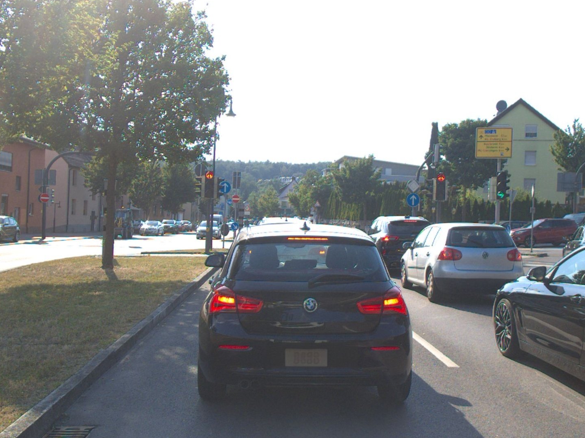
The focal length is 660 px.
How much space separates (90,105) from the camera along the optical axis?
16.1m

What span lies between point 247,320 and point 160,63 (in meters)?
11.1

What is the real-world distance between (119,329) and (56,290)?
5.16 meters

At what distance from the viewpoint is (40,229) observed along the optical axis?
54981mm

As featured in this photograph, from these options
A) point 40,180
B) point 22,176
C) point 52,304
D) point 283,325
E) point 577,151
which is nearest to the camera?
point 283,325

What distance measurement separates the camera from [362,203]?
66.0 metres

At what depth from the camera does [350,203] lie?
2455 inches

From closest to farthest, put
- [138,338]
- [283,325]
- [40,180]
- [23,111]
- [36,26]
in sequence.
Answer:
1. [283,325]
2. [36,26]
3. [23,111]
4. [138,338]
5. [40,180]

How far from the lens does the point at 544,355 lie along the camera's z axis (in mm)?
7235

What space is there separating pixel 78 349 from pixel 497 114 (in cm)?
6917

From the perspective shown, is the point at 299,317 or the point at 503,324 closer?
the point at 299,317

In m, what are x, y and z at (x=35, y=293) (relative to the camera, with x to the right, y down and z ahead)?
(-4.64, 1.28, 11.82)

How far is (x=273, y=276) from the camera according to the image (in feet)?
16.2

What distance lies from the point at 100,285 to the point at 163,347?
21.1 feet

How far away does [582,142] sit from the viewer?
5744 cm

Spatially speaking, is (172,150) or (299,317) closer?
(299,317)

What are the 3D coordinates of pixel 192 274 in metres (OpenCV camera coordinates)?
(-2.49, 1.33, 16.36)

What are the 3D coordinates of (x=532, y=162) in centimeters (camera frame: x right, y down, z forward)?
(2507, -562, 6946)

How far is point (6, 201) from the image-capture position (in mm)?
48515

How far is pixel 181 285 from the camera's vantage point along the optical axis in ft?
45.3

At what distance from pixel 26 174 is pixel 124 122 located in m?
40.6

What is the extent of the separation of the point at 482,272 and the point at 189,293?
553cm

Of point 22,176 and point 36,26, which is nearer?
point 36,26
